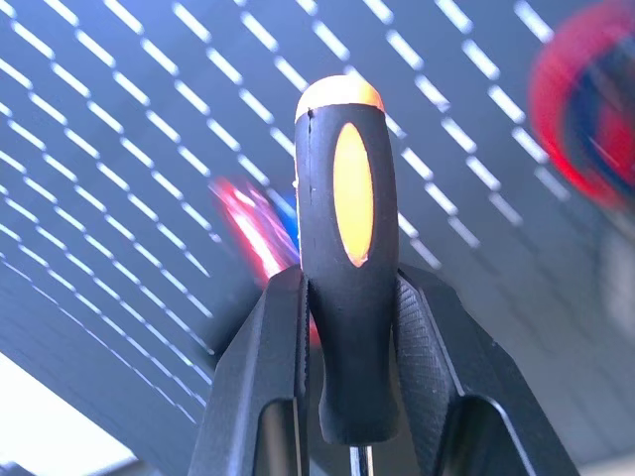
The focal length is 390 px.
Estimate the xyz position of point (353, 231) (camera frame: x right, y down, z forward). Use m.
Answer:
(0.008, -0.002, 0.083)

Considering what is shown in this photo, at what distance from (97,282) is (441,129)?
0.215m

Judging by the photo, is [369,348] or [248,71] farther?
[248,71]

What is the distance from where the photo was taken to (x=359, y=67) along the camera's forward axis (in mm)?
170

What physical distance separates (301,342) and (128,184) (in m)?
0.180

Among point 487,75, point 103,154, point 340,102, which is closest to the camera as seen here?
point 340,102

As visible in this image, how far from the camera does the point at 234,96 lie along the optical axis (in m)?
0.184

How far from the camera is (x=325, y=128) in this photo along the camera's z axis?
0.274 ft

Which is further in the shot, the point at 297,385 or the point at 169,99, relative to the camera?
the point at 169,99

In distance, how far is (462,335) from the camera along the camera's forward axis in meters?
0.065

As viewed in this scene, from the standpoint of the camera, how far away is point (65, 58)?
0.185 meters

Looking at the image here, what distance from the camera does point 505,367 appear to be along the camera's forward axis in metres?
0.061

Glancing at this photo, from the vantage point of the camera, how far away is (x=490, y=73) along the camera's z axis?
0.162 meters

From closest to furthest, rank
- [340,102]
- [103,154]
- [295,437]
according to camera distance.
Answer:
[295,437], [340,102], [103,154]

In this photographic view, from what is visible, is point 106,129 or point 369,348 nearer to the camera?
point 369,348

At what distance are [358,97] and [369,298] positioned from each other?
0.043m

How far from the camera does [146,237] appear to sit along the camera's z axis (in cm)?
21.9

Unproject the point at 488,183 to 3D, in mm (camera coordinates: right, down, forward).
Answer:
(80, -26, 181)

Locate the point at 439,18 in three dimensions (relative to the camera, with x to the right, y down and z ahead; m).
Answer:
(0.050, -0.090, 0.156)

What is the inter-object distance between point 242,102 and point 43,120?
0.108 m

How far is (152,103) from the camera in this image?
7.49 inches
